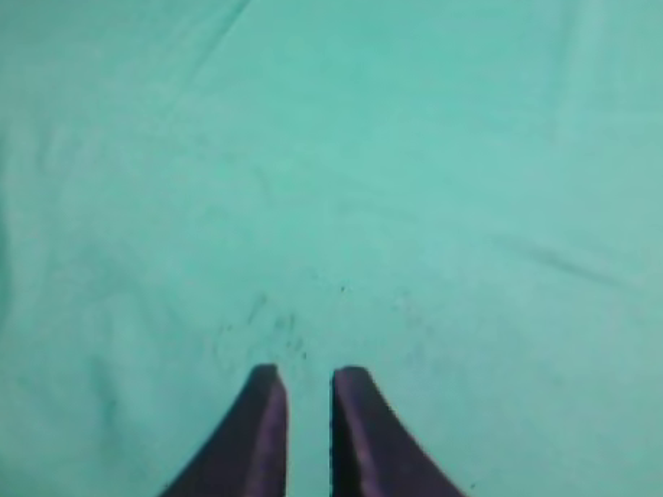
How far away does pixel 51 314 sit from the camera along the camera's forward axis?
364 mm

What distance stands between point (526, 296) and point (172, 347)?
18.4 centimetres

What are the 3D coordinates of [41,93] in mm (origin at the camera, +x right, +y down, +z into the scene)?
(-193, -103, 463)

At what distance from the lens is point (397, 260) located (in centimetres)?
38.8

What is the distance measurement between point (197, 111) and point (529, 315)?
0.240 m

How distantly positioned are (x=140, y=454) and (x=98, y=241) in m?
0.125

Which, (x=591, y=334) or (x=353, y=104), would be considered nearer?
(x=591, y=334)

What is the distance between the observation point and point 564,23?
0.511 meters

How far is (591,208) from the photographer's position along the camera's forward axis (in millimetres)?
412

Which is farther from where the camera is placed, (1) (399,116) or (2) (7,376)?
(1) (399,116)

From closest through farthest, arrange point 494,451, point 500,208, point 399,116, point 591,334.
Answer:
point 494,451 → point 591,334 → point 500,208 → point 399,116

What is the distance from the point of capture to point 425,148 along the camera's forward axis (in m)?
0.438

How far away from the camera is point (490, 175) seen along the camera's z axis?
1.396ft

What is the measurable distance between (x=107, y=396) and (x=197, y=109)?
0.199 m

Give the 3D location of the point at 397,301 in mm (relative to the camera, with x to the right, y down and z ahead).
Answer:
(35, 27, 373)

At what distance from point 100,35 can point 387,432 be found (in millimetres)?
475

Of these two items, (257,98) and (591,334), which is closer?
(591,334)

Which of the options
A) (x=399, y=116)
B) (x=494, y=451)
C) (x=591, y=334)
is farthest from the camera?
(x=399, y=116)

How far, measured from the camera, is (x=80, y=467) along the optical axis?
0.321 m

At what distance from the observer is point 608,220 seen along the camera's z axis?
0.407m

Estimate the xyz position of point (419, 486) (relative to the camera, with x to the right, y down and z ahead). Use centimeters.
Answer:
(1.0, 2.7, 8.3)

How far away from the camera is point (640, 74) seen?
18.91 inches

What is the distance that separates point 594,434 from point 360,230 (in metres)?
0.154
